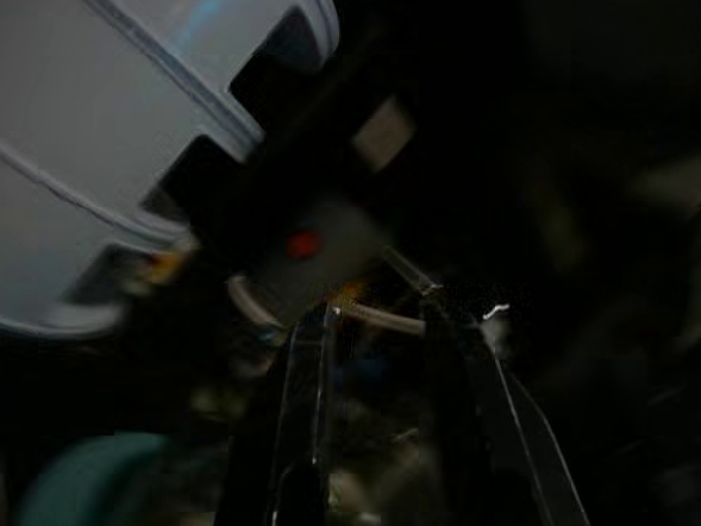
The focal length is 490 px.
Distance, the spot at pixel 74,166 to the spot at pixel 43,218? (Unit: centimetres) 3.9 centimeters
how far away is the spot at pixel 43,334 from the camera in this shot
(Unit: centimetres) 33.9 centimeters
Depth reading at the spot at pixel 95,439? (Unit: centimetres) 29.7 centimeters
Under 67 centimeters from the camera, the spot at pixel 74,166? yes
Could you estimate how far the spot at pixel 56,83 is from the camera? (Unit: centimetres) 27.7 centimeters
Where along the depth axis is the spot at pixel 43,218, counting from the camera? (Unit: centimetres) 29.8 centimeters
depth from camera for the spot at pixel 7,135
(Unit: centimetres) 27.6 centimeters
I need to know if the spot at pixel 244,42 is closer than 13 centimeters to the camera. no
